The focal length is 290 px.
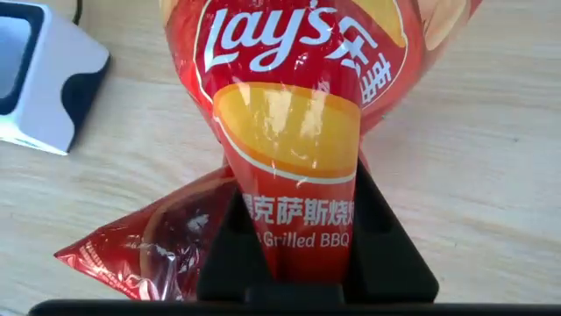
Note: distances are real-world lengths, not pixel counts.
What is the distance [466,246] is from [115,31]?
368 mm

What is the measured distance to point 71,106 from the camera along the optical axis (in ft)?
0.829

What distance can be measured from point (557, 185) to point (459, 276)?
0.094 meters

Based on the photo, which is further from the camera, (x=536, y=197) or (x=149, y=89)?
(x=149, y=89)

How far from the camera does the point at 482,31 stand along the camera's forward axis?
24.1 centimetres

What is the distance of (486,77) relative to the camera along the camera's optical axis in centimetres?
22.9

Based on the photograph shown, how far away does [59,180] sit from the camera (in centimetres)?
25.7

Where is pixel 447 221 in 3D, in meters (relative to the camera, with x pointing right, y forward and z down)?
(0.119, 0.202, 0.045)

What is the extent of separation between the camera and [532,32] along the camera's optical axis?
9.15 inches

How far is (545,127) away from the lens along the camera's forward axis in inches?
8.26

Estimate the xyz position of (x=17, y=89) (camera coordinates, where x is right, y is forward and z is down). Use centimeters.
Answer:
(-20.0, 21.6, -5.2)

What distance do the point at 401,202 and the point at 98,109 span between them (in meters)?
0.282

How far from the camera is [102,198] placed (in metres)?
0.245

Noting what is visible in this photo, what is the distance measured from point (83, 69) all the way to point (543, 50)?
38.7 centimetres

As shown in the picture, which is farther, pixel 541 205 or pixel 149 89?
pixel 149 89

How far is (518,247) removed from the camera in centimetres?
18.9

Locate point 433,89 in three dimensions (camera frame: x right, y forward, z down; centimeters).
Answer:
(12.5, 23.2, -5.5)

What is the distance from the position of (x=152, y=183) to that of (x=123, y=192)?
2.7 cm

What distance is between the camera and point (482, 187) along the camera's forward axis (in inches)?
8.07

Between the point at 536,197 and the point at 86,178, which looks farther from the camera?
the point at 86,178

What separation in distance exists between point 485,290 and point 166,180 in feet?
0.802
